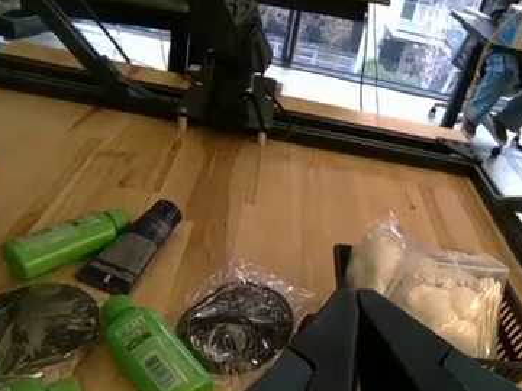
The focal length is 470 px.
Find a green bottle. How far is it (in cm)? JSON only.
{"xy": [157, 354], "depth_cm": 30.3}
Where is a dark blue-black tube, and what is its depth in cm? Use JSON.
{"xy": [131, 246], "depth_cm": 38.8}
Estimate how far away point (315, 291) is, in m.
0.424
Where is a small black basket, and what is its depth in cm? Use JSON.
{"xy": [518, 343], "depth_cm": 36.8}
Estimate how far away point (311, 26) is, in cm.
337.8
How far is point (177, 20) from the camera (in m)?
0.924
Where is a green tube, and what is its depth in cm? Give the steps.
Location: (61, 244)
Edges: (60, 222), (75, 261)
Size in pixels = √((75 - 60)² + (261 - 222)²) = 42 px
Real size ≈ 3.5 cm
Depth = focal length · real size / size in pixels = 470 · 3.5 / 42 = 39.2 cm
